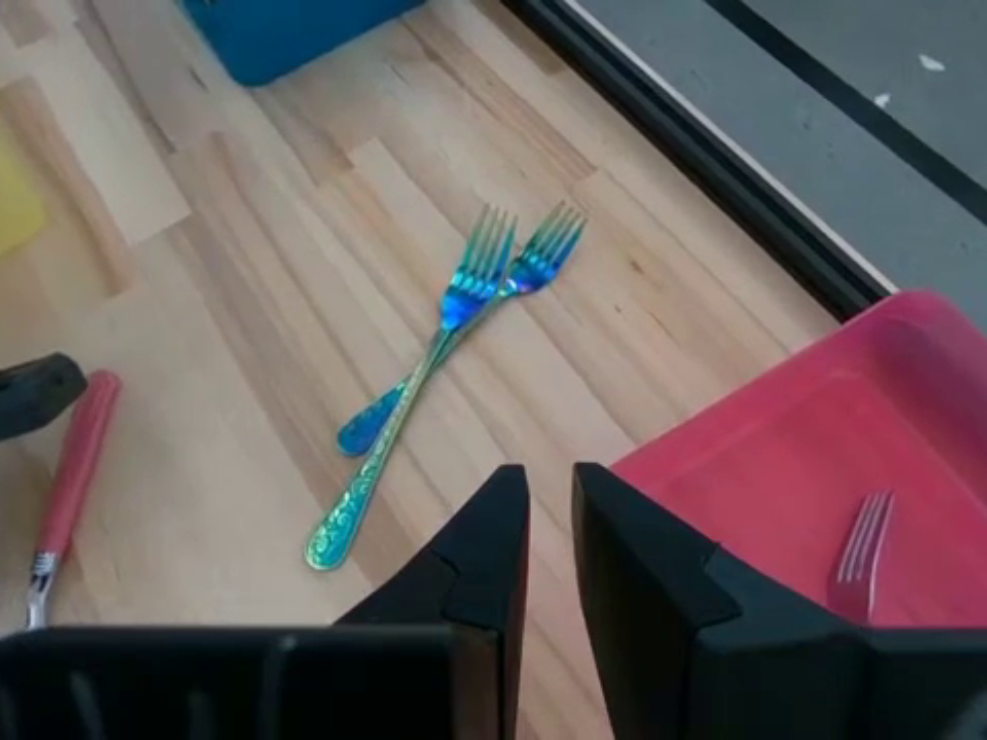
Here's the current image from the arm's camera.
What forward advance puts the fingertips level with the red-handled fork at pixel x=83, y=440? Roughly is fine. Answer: It's 21 cm.
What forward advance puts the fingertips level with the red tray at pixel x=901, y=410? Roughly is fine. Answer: It's 21 cm.
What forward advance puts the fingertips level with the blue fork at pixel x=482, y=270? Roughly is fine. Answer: It's 27 cm.
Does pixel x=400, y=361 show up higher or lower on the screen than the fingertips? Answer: Pixel x=400, y=361 is higher in the image.
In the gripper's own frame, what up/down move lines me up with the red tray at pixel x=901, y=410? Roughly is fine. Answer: In the tool frame, the vertical correction needed to align with the red tray at pixel x=901, y=410 is 8 cm down.
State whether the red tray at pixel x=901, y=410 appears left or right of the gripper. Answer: right
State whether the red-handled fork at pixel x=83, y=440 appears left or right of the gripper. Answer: From what I can see, left.
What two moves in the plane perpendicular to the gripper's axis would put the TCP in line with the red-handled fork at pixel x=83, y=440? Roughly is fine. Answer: Shift 22 cm to the left and 10 cm down.
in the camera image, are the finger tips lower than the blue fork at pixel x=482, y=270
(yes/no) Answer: Yes.
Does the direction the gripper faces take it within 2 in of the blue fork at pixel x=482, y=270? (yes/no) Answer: Yes
